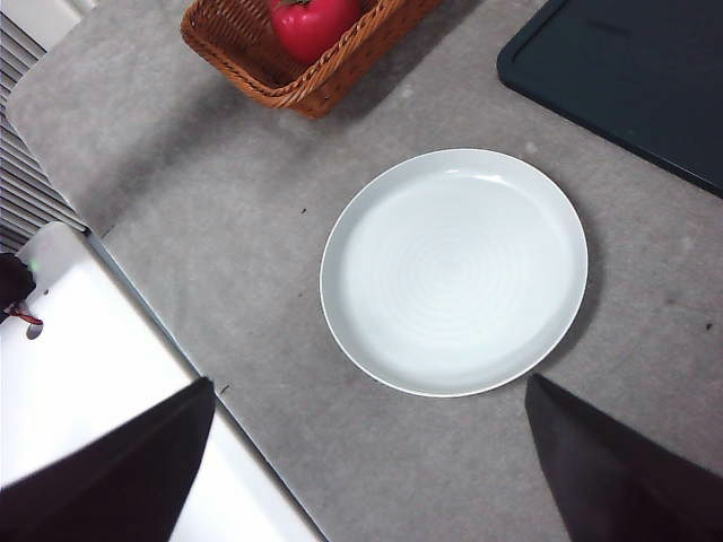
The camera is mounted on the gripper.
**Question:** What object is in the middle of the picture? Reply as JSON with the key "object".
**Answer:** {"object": "plate"}

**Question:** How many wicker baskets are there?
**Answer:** Just one

**Question:** Measure the gap from the fingertips to the white plate at (454, 272). Measure in cm.
**Answer:** 25.0

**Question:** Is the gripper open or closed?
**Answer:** The gripper is open.

